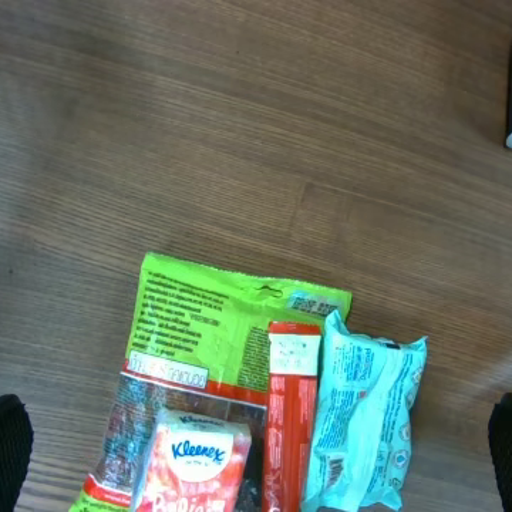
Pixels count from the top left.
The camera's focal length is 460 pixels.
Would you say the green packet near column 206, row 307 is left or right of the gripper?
left
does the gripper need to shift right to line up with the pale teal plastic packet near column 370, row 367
yes
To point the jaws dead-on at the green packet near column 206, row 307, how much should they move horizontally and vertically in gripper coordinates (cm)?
3.4 centimeters to the left / 8.2 centimeters down
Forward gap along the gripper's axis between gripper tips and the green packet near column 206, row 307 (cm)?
17.2 centimeters
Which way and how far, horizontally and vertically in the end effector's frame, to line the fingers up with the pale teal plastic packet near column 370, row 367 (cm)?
6.8 centimeters to the right / 11.7 centimeters down
